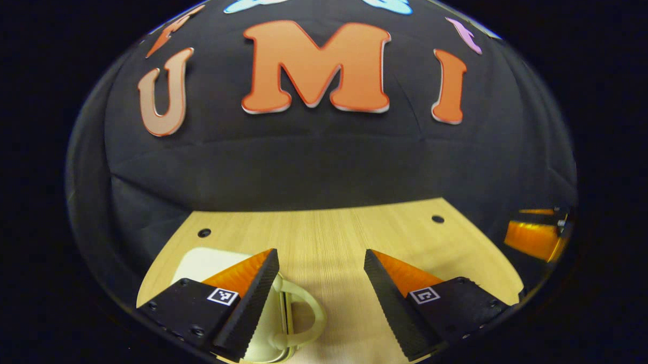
[request] How far do you reckon the point at <444, 125> is from the tabletop at <332, 240>? Give it in centimetres.
[reply] 57.6
[request] Where along the depth axis is the tabletop at <332, 240>, counting from the camera? Give it in centimetres.
[reply] 49.9
[request] What distance separates the point at <348, 263> from the point at <226, 195>? Give it in centimetres.
[reply] 46.4
[request] i need the depth for the point at <362, 228>
Give it in centimetres.
[reply] 54.2
